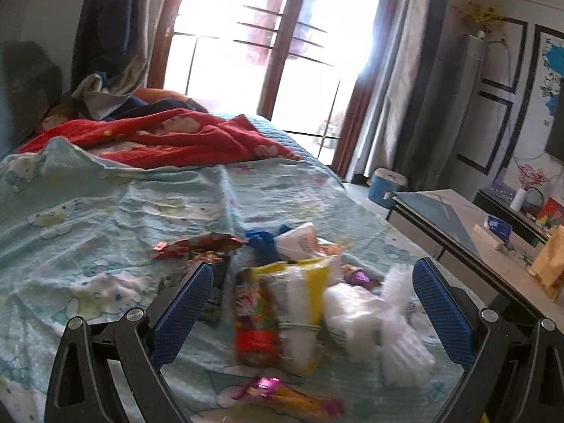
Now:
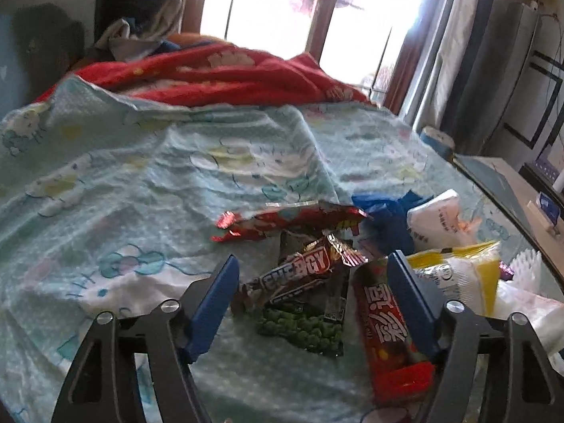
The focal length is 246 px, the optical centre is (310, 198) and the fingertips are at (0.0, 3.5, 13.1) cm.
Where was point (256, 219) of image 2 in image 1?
[176, 244]
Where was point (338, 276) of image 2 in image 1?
[215, 276]
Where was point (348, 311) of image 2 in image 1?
[226, 300]
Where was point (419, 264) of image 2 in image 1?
[269, 271]
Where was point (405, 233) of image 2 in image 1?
[275, 254]
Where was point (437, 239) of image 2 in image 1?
[296, 257]
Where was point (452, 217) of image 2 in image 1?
[310, 241]
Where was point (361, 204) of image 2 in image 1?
[248, 236]
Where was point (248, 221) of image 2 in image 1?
[171, 246]
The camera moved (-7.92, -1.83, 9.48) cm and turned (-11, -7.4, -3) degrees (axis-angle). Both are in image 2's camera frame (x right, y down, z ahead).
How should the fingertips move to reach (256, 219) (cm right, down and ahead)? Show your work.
Same point in image 1: (176, 244)
Lens distortion: too large to triangulate
Estimated depth ~ 16.8 cm
Right of the camera = (x - centre x) * depth / focal length = (256 - 310) * 16.8 / 246 = -3.7 cm
Down from the camera = (y - centre y) * depth / focal length = (219 - 198) * 16.8 / 246 = 1.4 cm
From the fingertips = (right, down, depth) - fingertips = (-3.7, 1.4, 16.8) - (0.0, 3.5, 13.1) = (-3.7, -2.1, 3.7) cm
Between the fingers? no
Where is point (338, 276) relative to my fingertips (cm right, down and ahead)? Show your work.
Same point in image 1: (215, 276)
Lens distortion: too large to triangulate
Estimated depth ~ 13.6 cm
Right of the camera ~ 1.6 cm
Down from the camera ~ 4.5 cm
From the fingertips = (right, down, depth) - fingertips = (1.6, 4.5, 13.6) - (0.0, 3.5, 13.1) = (1.6, 1.0, 0.5) cm
Between the fingers? maybe
